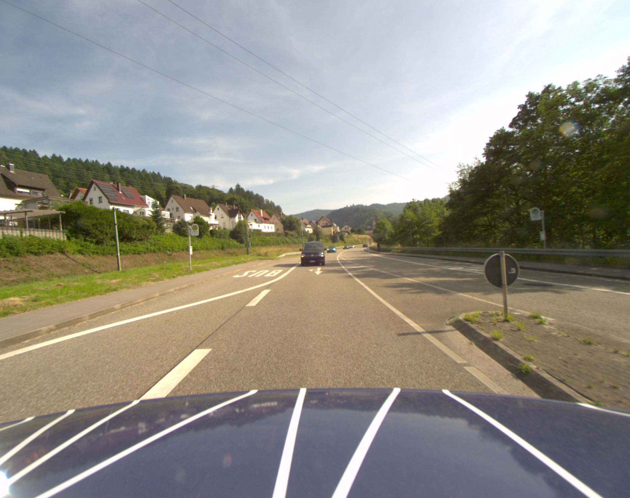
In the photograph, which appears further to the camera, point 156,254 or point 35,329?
point 156,254

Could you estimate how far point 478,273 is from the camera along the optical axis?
14878 millimetres

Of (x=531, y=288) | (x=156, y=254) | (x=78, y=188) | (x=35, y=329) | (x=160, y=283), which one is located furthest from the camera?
(x=78, y=188)

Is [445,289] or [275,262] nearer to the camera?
[445,289]

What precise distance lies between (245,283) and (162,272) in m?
6.23

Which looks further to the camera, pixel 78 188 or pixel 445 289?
pixel 78 188

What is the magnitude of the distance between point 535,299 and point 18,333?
40.8 feet

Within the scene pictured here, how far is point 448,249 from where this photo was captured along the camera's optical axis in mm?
28340

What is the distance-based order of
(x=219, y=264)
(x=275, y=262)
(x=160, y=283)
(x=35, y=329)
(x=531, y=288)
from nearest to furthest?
(x=35, y=329) → (x=531, y=288) → (x=160, y=283) → (x=219, y=264) → (x=275, y=262)

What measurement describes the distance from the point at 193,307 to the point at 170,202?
78.8 m

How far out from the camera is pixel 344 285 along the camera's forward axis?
11529 millimetres

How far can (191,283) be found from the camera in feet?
42.2

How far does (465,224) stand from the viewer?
3203 cm

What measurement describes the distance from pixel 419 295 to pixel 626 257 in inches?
407

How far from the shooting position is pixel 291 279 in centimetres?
1432

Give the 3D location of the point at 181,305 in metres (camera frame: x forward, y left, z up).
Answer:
(8.40, 4.17, -1.74)

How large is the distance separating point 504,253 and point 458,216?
38.6 ft

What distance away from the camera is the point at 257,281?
1394cm

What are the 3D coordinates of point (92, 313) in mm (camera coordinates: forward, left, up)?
(7120, 5935, -1705)

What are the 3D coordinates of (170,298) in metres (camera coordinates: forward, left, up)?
(9.57, 5.13, -1.76)

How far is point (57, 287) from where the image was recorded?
10925mm

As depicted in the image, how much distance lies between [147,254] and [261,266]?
27.4m

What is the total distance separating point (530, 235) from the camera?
2061 centimetres
